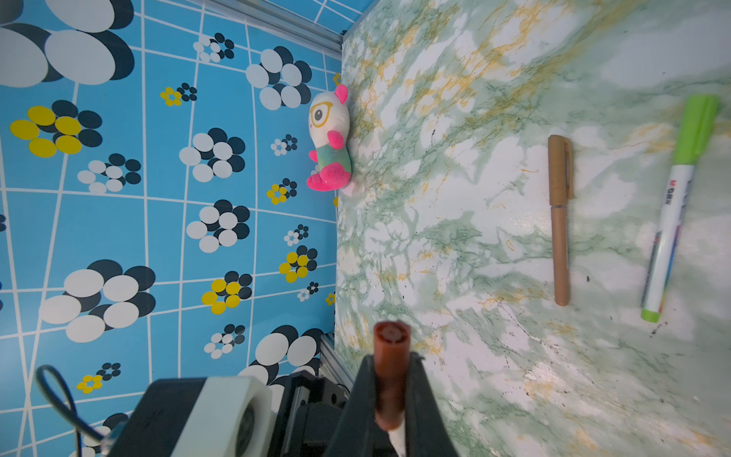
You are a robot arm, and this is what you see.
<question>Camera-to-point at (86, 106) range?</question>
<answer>43.2 cm or so.</answer>
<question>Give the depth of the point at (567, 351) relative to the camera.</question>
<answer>Its depth is about 22.3 cm.</answer>
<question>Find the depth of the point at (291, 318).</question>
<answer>66.3 cm from the camera.</answer>
